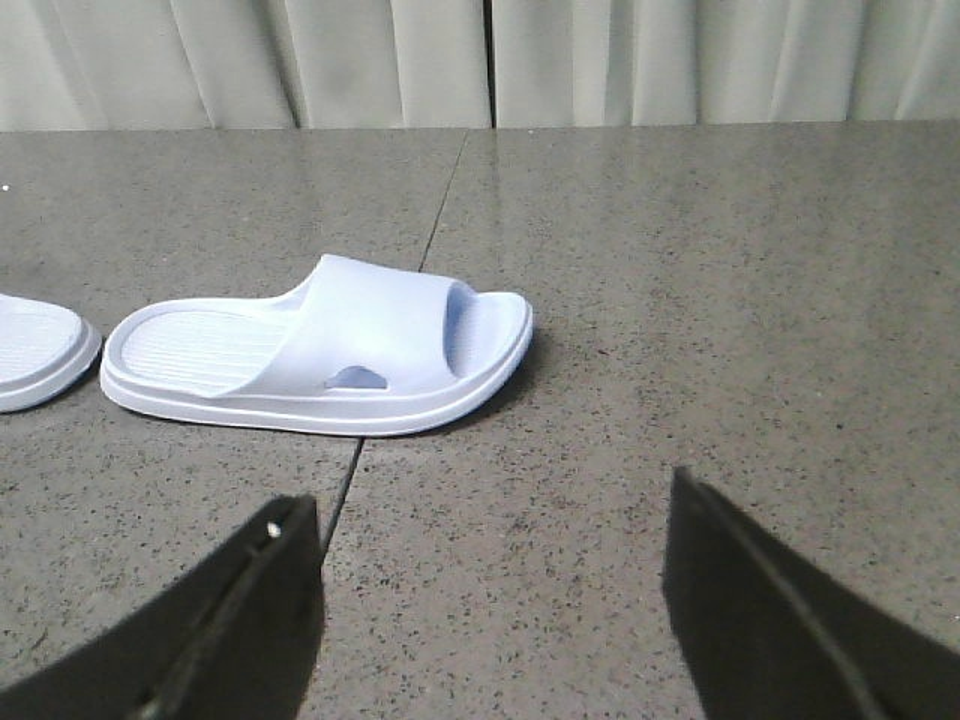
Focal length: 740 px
Input: To get my fingers lined up with the slipper seen at (x=371, y=348), which way and how far do I move sideways? In cm, please. Count left as positive.
Output: 5.8
